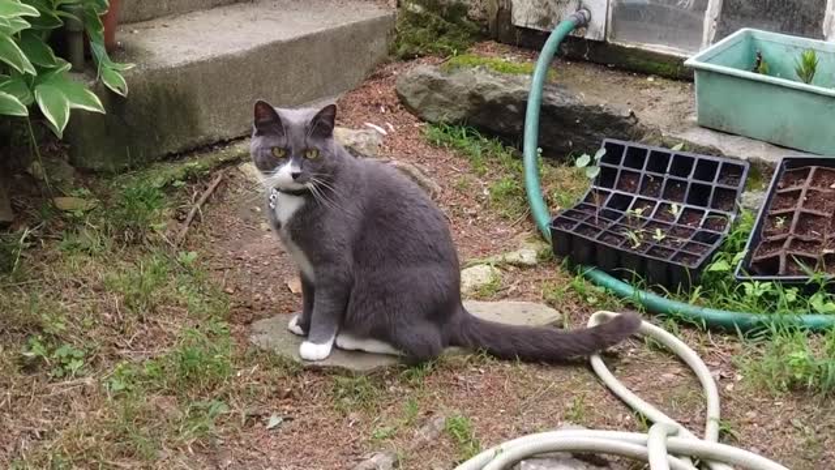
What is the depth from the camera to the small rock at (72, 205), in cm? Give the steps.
Edges: (54, 204), (96, 204)
True size parallel to the image plane ≈ 14.0 cm
Size in pixels = 96 - 54 = 42 px
Focal length ≈ 1070 px
Depth = focal length · true size / size in pixels = 1070 · 14.0 / 42 = 356.7 cm
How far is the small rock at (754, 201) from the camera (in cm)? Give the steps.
Edges: (739, 200), (764, 200)
True size parallel to the image plane ≈ 8.3 cm
Size in pixels = 764 - 739 = 25 px
Depth = focal length · true size / size in pixels = 1070 · 8.3 / 25 = 355.2 cm
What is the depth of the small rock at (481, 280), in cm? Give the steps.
Edges: (461, 289), (501, 272)
True size parallel to the image plane ≈ 14.6 cm
Size in pixels = √((501 - 461)² + (289 - 272)²) = 43 px
Depth = focal length · true size / size in pixels = 1070 · 14.6 / 43 = 363.3 cm
